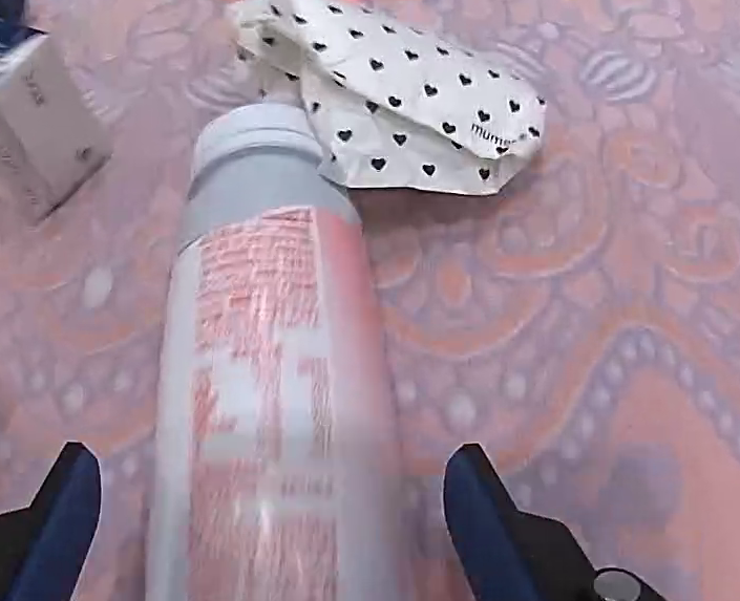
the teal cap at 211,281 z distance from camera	no teal cap in this image
pixel 512,56 depth value	215 mm
